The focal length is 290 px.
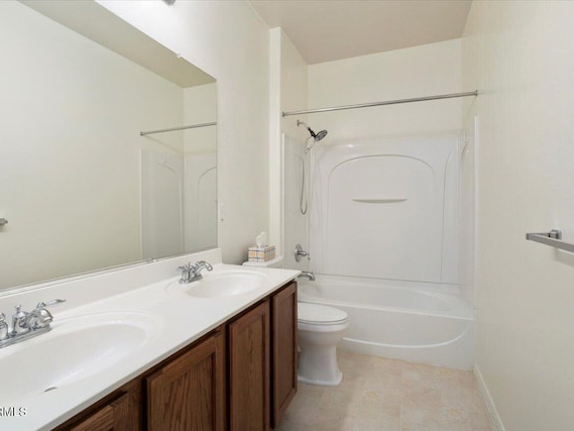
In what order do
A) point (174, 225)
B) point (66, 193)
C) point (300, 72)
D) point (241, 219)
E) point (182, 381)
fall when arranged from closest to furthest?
1. point (182, 381)
2. point (66, 193)
3. point (174, 225)
4. point (241, 219)
5. point (300, 72)

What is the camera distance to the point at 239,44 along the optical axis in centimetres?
214

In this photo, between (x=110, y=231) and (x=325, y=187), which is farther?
(x=325, y=187)

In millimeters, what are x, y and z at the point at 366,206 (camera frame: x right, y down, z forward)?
(862, -99, 3217)

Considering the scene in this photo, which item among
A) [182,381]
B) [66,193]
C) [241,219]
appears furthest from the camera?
[241,219]

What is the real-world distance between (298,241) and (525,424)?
6.89 feet

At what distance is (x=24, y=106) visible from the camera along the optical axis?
0.91 meters

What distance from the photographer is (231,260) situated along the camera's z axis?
2065mm

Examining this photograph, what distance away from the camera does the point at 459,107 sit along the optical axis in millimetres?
2913

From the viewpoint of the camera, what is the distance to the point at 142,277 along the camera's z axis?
4.28 ft

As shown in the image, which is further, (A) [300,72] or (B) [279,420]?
(A) [300,72]

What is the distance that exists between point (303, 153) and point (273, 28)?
1198 mm

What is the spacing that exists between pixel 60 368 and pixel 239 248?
4.66 ft

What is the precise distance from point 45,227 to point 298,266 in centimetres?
231

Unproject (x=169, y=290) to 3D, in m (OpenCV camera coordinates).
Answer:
(-0.52, 0.33, 1.29)

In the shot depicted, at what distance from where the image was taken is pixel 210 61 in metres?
1.83

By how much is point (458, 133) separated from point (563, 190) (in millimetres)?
2251

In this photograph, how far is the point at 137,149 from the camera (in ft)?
4.36

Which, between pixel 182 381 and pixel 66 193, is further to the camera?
pixel 66 193

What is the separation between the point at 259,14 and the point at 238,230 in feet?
5.82

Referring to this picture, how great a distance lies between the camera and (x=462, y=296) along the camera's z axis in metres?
2.69

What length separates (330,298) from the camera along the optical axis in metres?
3.09

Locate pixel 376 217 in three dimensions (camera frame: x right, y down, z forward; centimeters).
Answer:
(96, 2, 318)
